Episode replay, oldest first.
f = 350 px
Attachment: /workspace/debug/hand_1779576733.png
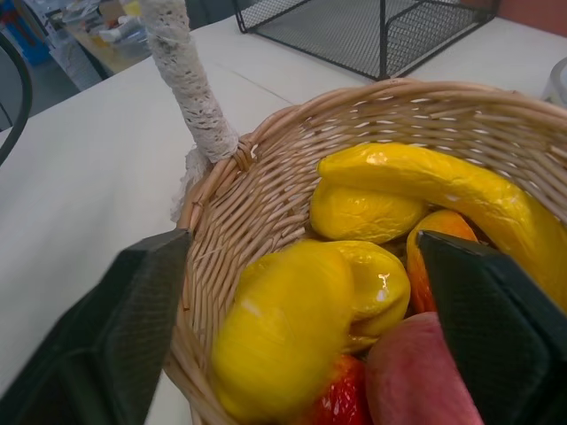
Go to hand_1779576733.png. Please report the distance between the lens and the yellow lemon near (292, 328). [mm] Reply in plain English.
The camera is 129 mm from the yellow lemon near (292, 328).
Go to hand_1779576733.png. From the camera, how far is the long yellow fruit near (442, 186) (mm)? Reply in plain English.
Roughly 185 mm from the viewpoint.
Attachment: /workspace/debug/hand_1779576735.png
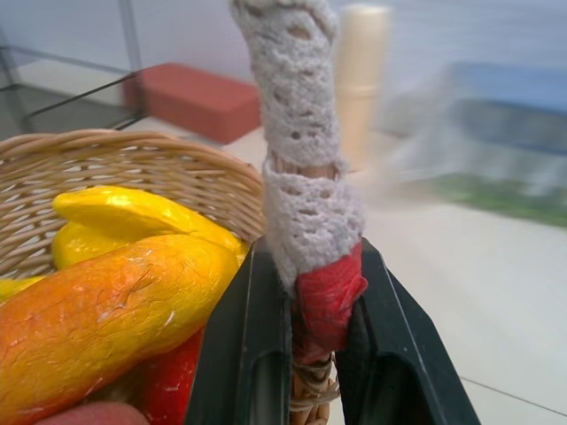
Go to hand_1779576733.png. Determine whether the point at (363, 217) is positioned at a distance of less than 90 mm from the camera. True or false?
false
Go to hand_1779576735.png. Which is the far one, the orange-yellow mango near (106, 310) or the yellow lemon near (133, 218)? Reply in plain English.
That would be the yellow lemon.
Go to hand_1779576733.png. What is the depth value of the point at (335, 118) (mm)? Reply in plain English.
Close to 217 mm.
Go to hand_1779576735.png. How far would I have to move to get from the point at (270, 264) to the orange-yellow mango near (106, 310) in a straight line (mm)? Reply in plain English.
About 86 mm.
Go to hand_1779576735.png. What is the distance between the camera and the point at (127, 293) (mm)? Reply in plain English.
Somewhere near 129 mm.
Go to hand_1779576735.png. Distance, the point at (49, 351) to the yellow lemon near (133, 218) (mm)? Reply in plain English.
Close to 75 mm.
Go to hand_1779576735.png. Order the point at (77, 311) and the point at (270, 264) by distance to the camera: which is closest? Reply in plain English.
The point at (270, 264), I think.
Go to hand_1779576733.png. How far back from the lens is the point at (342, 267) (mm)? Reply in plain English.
The point at (342, 267) sits about 155 mm away.
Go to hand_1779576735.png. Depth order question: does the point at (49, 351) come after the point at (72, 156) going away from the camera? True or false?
false
